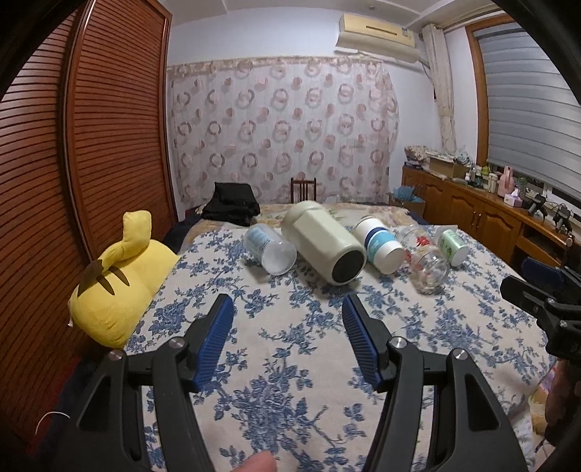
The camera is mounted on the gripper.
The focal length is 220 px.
**need distance the yellow plush toy @ (120,287) to the wooden louvred wardrobe @ (109,145)
A: 1103 mm B: 574 mm**
B

**Check if the point at (353,223) is closer to camera than the floral bedspread @ (283,349).
A: No B: Yes**
A

**Out of the yellow plush toy @ (120,287) and the white-green cup @ (452,245), which is closer in?
A: the yellow plush toy B: the white-green cup**
B

**Could you estimate how far the point at (276,178) is from the camera?
A: 3499 mm B: 2094 mm**
B

**Which is further off, the point at (171,98) or the wooden louvred wardrobe @ (109,145)?
A: the wooden louvred wardrobe @ (109,145) B: the point at (171,98)**
B

**Depth reading at the point at (269,67)?
A: 1617 mm B: 1144 mm**
A

